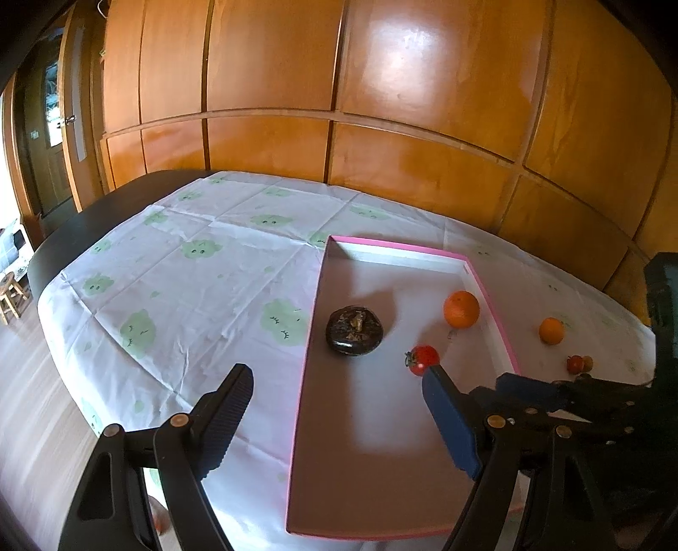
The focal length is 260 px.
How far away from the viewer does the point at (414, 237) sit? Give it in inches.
about 15.3 in
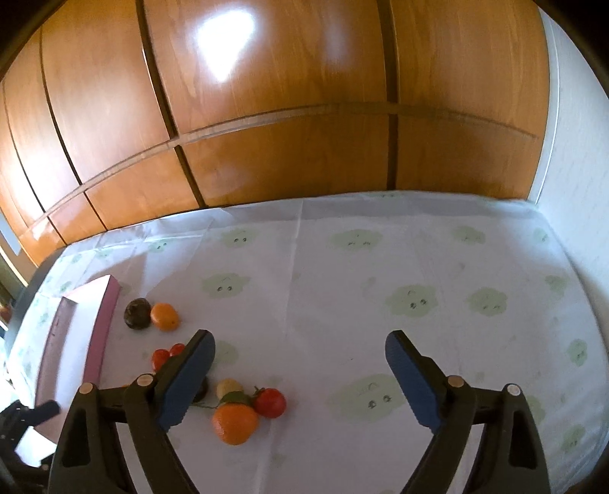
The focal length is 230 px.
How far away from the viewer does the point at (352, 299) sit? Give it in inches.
about 10.0 in
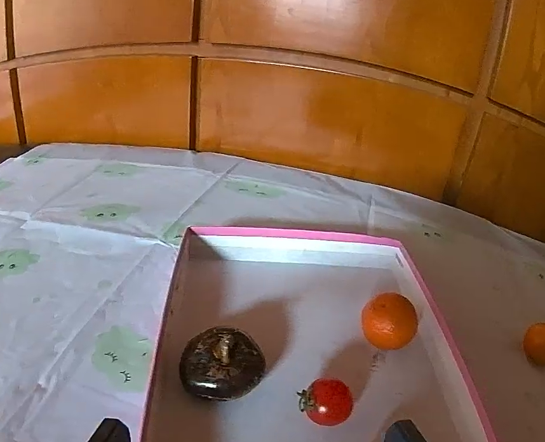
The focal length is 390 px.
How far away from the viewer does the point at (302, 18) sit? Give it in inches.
about 18.1 in
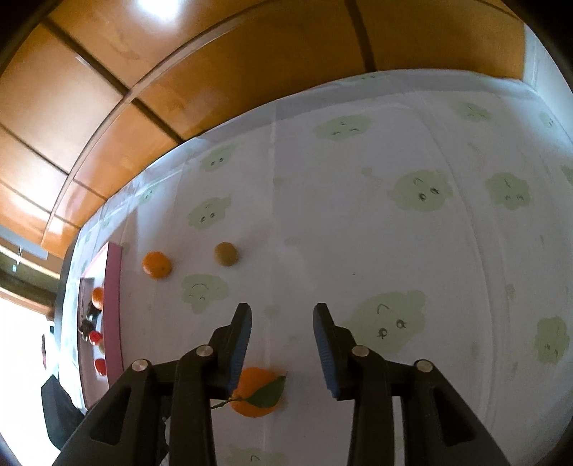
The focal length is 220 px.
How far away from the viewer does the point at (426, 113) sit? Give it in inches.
about 7.0 in
